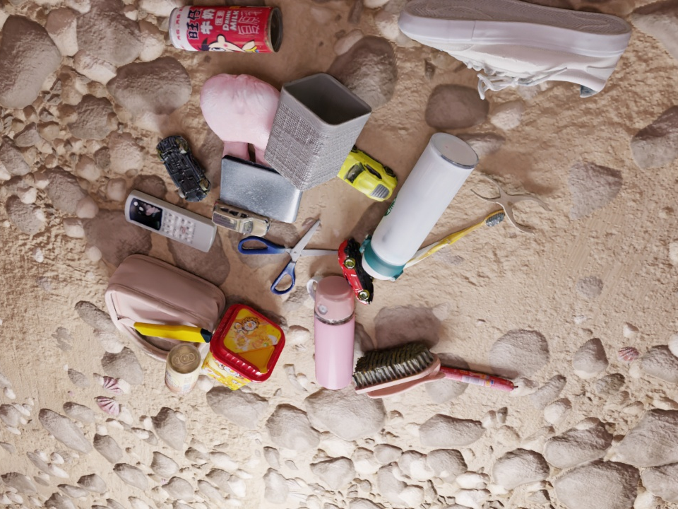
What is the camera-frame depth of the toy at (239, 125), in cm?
87.2
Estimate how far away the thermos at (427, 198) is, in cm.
87.6
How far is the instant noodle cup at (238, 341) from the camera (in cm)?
110.6
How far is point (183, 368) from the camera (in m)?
1.08
